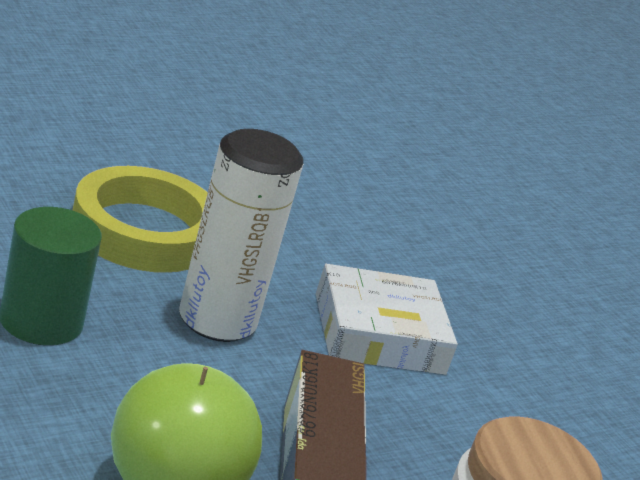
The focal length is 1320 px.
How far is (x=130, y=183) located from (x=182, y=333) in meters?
0.161

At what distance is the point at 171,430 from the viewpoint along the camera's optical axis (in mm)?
676

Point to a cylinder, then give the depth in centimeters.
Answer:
[49, 275], 78.5 centimeters

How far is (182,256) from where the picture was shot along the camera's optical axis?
36.06 inches

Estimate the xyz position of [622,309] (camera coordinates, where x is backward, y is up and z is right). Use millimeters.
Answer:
(-1040, -55, 237)

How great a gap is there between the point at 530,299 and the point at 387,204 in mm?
149

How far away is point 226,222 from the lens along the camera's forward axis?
817 millimetres

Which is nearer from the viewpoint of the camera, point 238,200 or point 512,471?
point 512,471

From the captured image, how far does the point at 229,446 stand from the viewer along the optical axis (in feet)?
2.239

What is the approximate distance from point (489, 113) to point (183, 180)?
432 millimetres

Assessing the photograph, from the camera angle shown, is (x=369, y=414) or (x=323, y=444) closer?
(x=323, y=444)

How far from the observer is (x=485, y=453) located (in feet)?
2.019

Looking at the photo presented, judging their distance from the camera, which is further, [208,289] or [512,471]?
[208,289]

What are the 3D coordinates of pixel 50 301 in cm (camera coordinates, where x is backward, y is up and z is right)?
(-79.5, -3.7, -16.2)

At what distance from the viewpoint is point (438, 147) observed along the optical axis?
1.212 metres

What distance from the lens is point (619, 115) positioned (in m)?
1.400

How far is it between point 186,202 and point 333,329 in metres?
0.168

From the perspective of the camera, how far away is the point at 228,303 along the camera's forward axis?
2.768 feet
